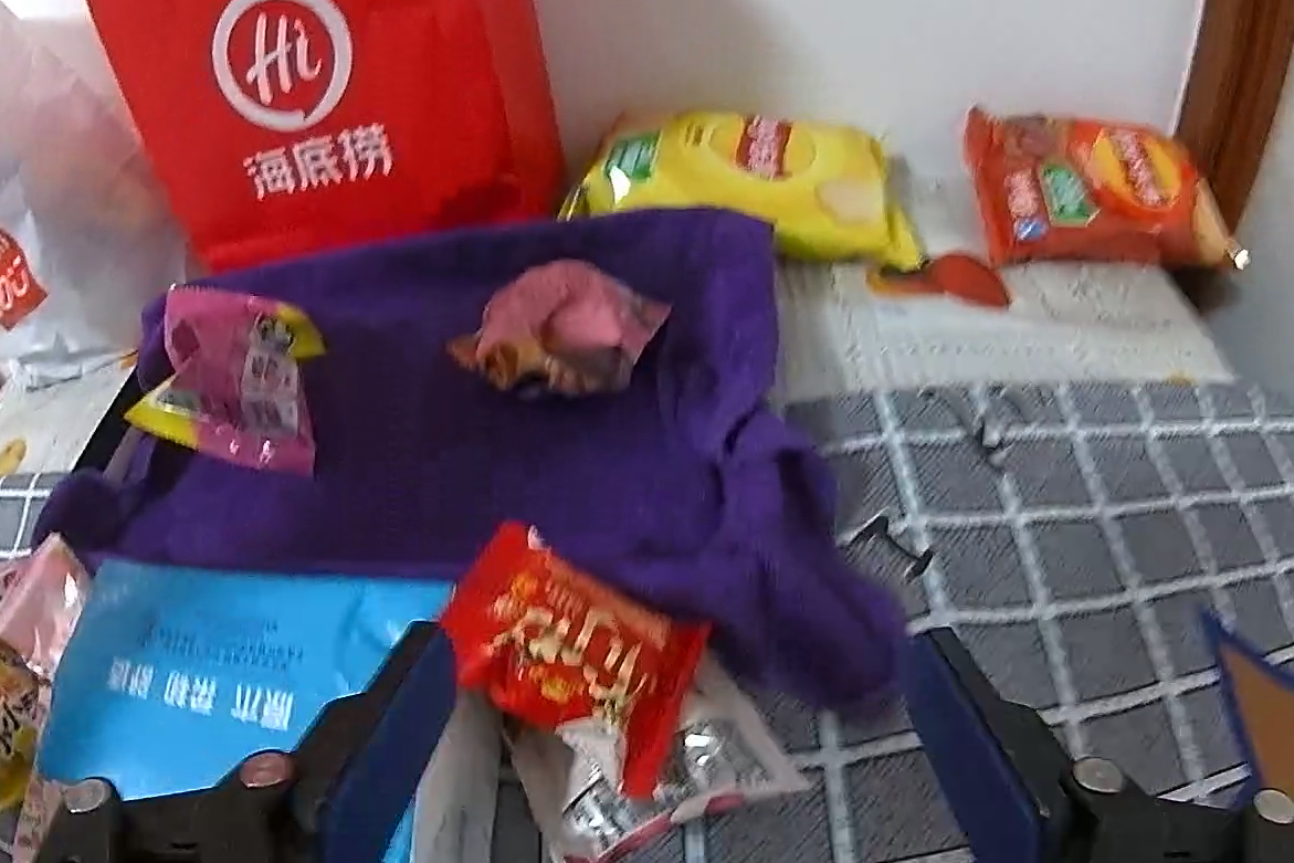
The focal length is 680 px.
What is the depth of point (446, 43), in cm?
25.4
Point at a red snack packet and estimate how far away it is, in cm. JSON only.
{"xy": [570, 652], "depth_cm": 16.1}
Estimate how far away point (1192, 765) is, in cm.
16.0
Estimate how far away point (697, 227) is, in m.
0.314
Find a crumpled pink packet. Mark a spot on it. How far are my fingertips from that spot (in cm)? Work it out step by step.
Where the fingertips would meet: at (687, 640), depth ≈ 12.9 cm
Crumpled pink packet: at (559, 329), depth ≈ 25.6 cm
Ahead = object depth - fingertip depth = 25.6 - 12.9 = 12.7 cm
Right of the fingertips ≈ -4.8 cm
Down from the fingertips ≈ -8.4 cm
Total distance = √(ahead² + right² + down²) = √(12.7² + (-4.8)² + (-8.4)²) = 16.0 cm
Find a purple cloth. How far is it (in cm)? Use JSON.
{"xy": [471, 451], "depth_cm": 27.0}
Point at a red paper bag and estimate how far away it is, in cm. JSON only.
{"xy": [338, 31], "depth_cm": 24.3}
